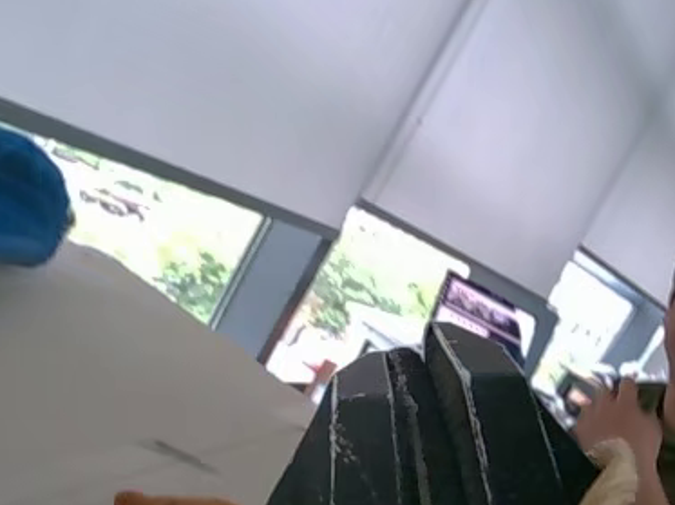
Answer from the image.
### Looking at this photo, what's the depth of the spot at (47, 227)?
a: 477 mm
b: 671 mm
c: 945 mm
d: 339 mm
b

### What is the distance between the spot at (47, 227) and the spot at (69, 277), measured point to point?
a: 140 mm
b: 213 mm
a

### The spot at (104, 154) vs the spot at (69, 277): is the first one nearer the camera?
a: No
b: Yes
a

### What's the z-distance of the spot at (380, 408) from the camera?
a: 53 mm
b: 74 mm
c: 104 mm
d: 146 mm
b

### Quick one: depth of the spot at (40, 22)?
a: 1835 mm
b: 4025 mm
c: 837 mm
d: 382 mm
c

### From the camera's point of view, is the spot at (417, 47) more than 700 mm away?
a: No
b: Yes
b

